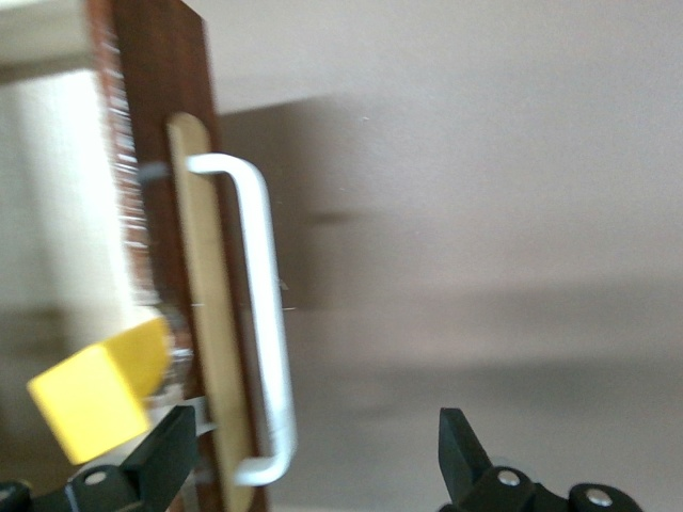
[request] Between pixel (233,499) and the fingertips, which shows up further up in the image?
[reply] The fingertips are further up in the image.
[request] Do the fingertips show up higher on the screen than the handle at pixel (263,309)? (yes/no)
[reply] No.
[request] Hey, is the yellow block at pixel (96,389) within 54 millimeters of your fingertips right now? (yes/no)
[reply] no
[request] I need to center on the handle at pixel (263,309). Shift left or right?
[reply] Looks like left.
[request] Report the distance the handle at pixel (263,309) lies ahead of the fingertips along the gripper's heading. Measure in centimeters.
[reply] 4.5 centimeters.
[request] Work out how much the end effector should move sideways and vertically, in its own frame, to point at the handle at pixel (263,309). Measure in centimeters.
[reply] Shift 3.0 centimeters left and 3.4 centimeters up.
